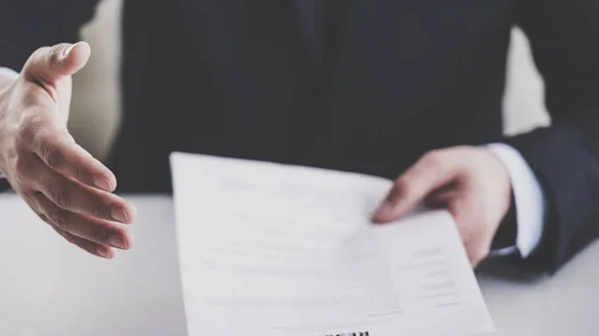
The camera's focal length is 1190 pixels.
> Depth estimate for the resume document at (312, 263), please. Answer in millimetres.
Around 833 millimetres
